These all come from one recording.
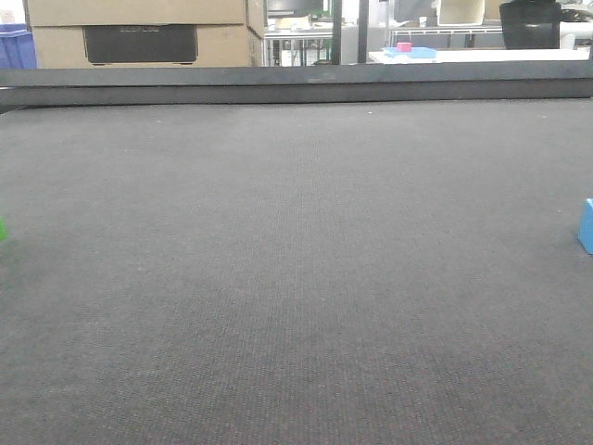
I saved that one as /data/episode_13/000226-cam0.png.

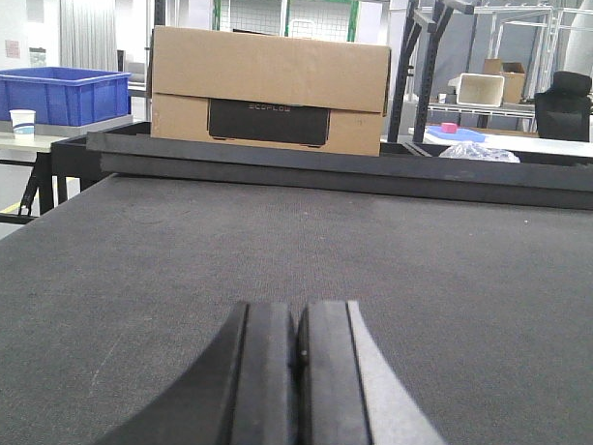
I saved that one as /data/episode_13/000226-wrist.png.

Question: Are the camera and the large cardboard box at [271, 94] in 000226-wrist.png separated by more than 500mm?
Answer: Yes

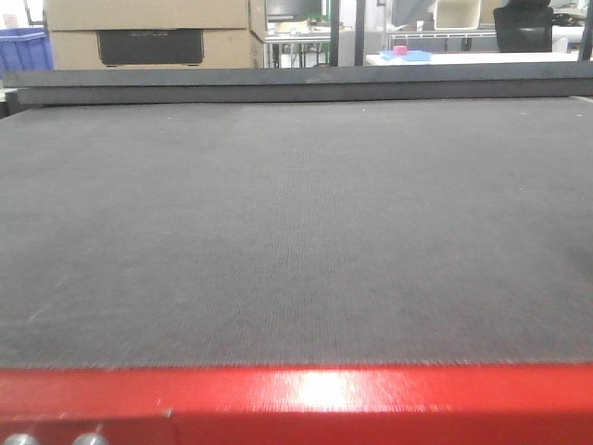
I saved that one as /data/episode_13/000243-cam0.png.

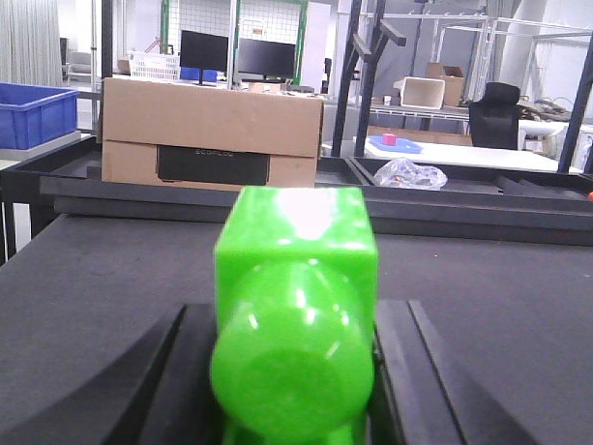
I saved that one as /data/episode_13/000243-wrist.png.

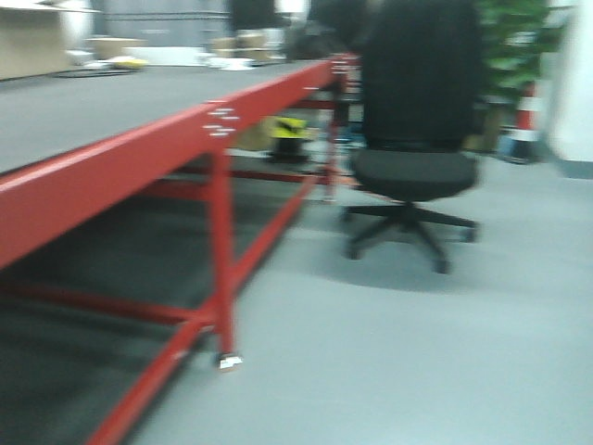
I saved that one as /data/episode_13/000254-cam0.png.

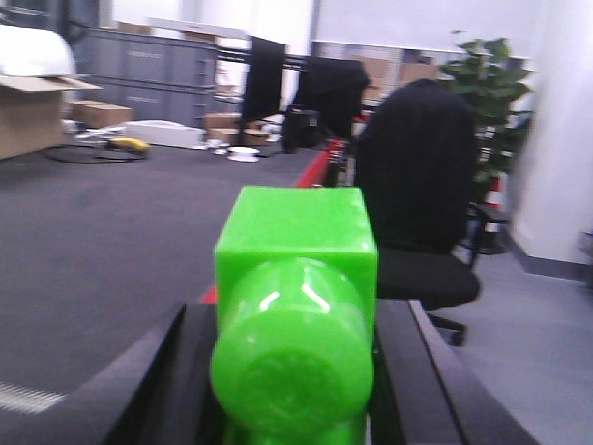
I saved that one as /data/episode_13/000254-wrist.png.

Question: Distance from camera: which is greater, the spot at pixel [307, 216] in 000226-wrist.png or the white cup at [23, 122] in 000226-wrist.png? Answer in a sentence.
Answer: In terms of distance to the camera, between the spot at pixel [307, 216] in 000226-wrist.png and the white cup at [23, 122] in 000226-wrist.png the larger belongs to the white cup at [23, 122] in 000226-wrist.png.

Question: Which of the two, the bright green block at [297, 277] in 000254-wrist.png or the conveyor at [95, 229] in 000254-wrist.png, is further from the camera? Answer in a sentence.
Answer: Checking the bright green block at [297, 277] in 000254-wrist.png against the conveyor at [95, 229] in 000254-wrist.png, the farther from the camera turns out to be the conveyor.

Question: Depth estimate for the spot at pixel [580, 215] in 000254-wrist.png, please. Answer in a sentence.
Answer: The distance from the camera to the spot at pixel [580, 215] in 000254-wrist.png is 2771mm.

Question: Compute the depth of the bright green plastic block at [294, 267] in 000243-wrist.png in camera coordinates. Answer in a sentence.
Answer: Relative to the camera, the bright green plastic block at [294, 267] in 000243-wrist.png sits at a depth of 91mm.

